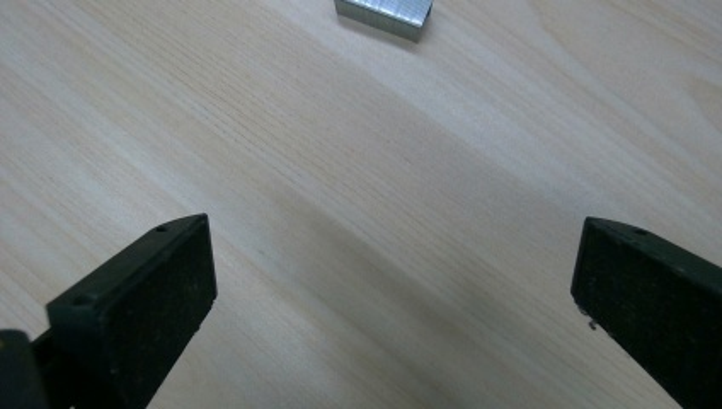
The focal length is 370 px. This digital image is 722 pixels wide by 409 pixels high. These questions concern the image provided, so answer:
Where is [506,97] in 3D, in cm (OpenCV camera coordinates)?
(5.3, -3.8, 13.3)

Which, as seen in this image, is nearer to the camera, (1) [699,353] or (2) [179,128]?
(1) [699,353]

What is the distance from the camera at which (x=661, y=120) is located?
0.128 meters

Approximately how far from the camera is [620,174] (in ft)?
0.417

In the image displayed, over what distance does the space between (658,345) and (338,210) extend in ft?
0.307

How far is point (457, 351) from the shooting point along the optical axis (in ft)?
0.407

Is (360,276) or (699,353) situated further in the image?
(360,276)

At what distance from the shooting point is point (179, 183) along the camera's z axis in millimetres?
139

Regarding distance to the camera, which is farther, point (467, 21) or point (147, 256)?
point (467, 21)

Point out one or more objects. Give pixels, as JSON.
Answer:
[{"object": "staples", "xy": [383, 16]}]

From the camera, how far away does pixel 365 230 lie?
0.431 feet

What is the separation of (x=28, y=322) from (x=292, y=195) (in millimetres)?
111

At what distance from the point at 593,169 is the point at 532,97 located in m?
0.033

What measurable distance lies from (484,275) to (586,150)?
2.23 inches

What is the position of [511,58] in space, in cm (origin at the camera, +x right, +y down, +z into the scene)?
(5.5, -5.3, 13.5)

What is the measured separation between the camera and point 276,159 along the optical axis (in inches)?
5.39

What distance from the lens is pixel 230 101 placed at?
141 mm

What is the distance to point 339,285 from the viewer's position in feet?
0.426
